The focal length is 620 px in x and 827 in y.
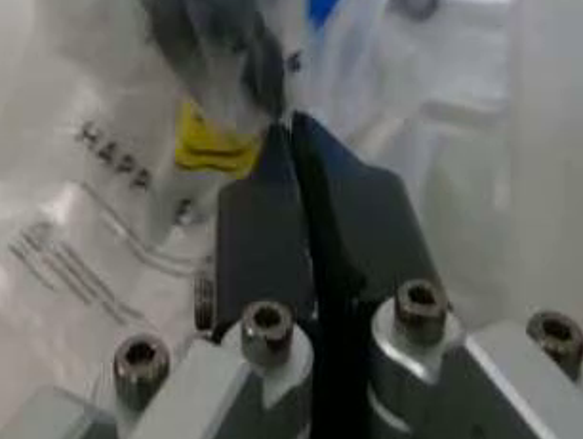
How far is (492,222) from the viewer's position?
0.394 meters

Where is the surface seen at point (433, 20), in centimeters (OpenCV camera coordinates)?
(8.5, -9.1, 38.1)

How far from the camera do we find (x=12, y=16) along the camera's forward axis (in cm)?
52.9

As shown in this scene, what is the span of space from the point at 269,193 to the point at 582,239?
0.379m

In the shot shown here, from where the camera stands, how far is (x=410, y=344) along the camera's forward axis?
9.1 centimetres

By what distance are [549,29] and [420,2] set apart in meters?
0.094

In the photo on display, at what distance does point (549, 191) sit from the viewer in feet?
1.442

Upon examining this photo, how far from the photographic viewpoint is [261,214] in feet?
0.373

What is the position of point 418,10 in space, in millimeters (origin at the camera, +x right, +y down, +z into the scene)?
(77, -96, 383)

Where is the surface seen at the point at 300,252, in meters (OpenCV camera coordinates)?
(0.001, 0.004, 0.105)

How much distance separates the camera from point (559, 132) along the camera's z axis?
42.8 cm

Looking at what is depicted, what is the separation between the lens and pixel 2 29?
0.535 m

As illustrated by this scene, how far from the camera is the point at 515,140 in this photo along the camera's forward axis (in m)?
0.437

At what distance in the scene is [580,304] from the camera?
1.486 feet

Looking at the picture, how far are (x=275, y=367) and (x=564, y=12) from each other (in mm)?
384
